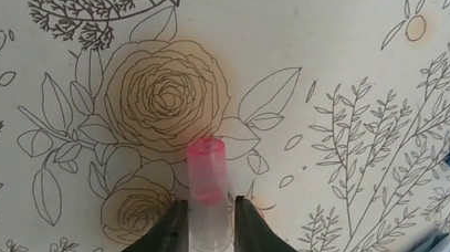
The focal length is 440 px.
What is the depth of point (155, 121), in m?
0.137
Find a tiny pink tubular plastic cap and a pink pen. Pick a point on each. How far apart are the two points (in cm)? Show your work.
Tiny pink tubular plastic cap: at (206, 151), depth ≈ 14.1 cm
Pink pen: at (208, 212), depth ≈ 15.1 cm
Gap across the image ≈ 2.1 cm
Depth gap = 15.1 - 14.1 = 1.0 cm
Total distance = sqrt(gap across the image^2 + depth gap^2) = sqrt(2.1^2 + 1.0^2) = 2.3 cm
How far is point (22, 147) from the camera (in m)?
0.129
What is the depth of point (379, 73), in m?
0.152
